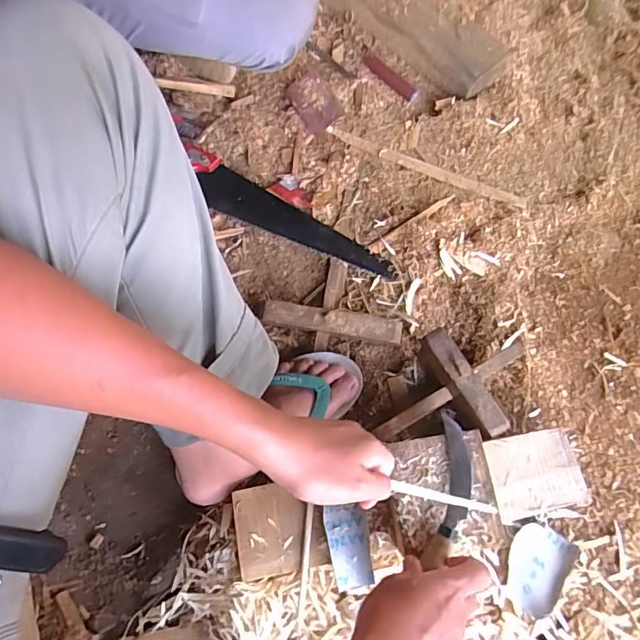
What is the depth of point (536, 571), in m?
0.54
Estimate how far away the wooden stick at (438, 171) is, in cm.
77.7
